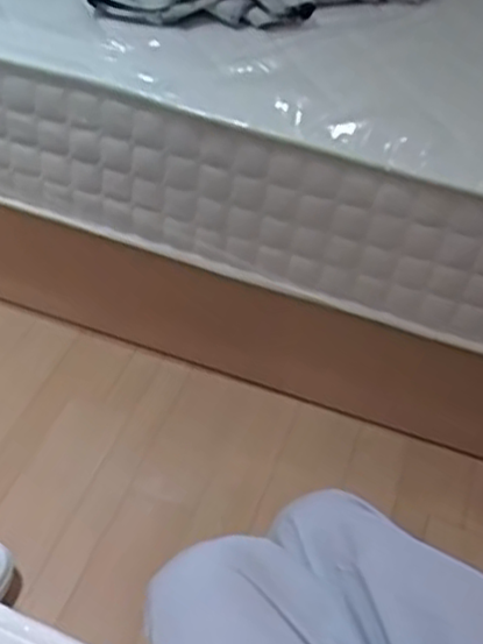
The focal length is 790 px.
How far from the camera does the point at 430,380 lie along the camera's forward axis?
1.182 meters

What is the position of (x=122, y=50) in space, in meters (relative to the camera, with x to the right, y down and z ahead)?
(-0.157, -0.357, 1.069)

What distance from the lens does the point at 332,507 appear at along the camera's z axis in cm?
63.5

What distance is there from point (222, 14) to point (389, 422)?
670mm

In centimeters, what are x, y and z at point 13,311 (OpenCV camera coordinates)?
(-40.3, -1.8, 140.3)

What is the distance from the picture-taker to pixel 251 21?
1.161 meters

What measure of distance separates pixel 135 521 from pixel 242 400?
281mm

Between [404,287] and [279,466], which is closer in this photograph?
[404,287]

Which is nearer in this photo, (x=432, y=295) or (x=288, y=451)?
(x=432, y=295)

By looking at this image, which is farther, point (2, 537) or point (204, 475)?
point (204, 475)

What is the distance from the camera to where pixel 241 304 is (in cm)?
120.2

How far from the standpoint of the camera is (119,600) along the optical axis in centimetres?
109.3

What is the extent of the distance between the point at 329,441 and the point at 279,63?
0.600 meters

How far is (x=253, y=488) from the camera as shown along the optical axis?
122.9 centimetres

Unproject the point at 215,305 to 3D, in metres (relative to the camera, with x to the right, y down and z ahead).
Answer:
(-0.039, -0.024, 1.223)

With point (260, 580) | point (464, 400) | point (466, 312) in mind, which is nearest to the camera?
point (260, 580)

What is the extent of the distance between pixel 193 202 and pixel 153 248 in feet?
0.400

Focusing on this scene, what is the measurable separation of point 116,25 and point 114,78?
118mm

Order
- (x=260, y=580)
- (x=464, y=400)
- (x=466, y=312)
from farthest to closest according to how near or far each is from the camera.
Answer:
(x=464, y=400), (x=466, y=312), (x=260, y=580)

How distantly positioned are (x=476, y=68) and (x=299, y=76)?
26.0cm

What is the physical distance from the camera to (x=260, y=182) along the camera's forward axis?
1.054 m

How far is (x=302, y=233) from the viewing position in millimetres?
1077

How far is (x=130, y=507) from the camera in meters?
1.143
